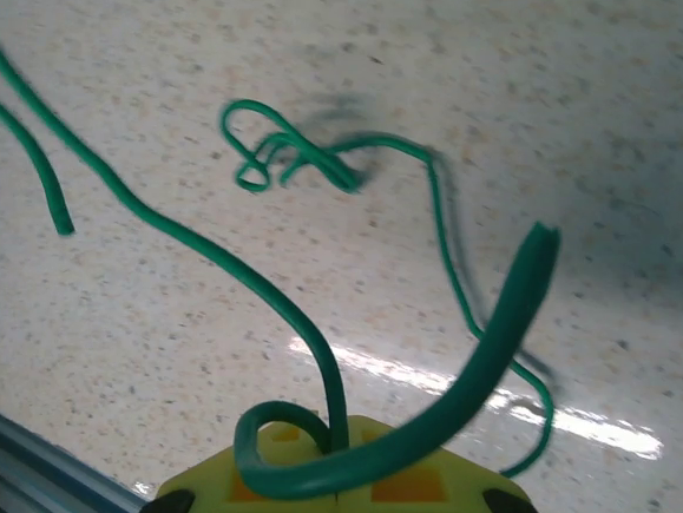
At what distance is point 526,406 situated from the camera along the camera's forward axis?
0.145 metres

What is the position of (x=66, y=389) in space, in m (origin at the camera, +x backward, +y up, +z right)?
(-0.271, -0.081, -0.166)

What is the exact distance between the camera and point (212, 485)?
0.064 meters

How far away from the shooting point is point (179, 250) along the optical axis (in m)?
0.210

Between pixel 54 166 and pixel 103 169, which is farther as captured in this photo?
pixel 54 166

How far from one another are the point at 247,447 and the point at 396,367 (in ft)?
0.342

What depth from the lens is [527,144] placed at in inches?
5.37

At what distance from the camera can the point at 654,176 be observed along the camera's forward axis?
123 millimetres

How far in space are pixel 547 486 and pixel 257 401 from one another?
116 millimetres

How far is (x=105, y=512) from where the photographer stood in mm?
277

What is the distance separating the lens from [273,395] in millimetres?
194

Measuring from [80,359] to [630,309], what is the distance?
269 mm

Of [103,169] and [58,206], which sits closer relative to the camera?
[103,169]

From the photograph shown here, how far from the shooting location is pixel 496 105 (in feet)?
0.456

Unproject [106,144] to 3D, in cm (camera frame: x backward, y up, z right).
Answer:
(-22.4, 5.5, -11.5)

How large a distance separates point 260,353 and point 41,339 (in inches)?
6.76

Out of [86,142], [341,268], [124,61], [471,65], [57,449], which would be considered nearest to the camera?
[471,65]
